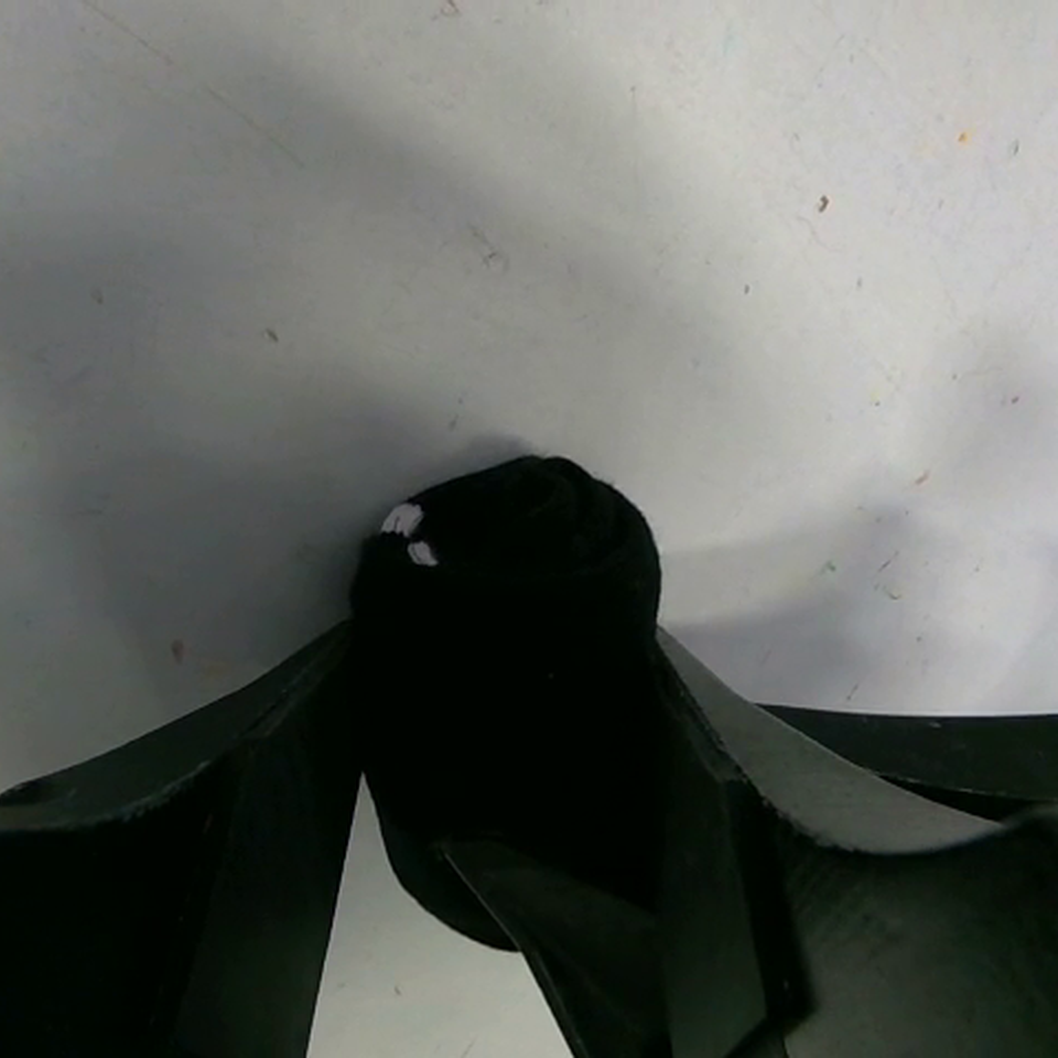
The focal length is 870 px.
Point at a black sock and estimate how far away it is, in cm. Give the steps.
Position in the image: (503, 596)
Opposite edges: (506, 463), (506, 843)
Size in pixels = 843 − 463 = 380 px
Actual size ≈ 6.4 cm
Depth = focal length × actual size ÷ size in pixels = 870 × 6.4 ÷ 380 = 14.7 cm
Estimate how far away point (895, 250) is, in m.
0.19
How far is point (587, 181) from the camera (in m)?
0.14
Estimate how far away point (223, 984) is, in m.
0.08
